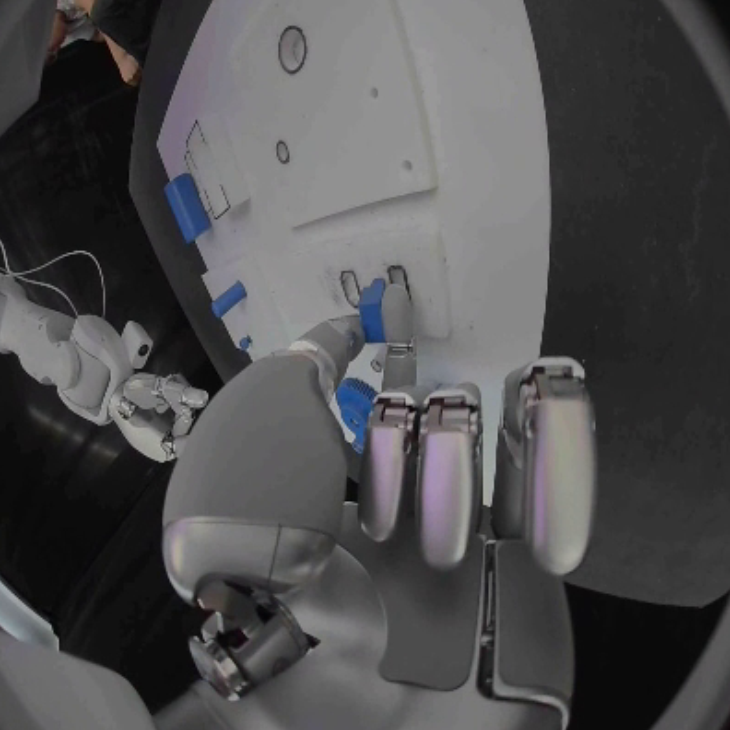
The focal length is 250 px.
* **the surface at [268, 345] distance from viewpoint:** 26.6cm
* **sensor-to-surface at [434, 345] distance:** 15.2cm
* **proximity winner the surface at [364, 253] vs the surface at [553, 235]:** The surface at [553, 235]
* **the surface at [200, 166] depth estimate:** 15.8cm
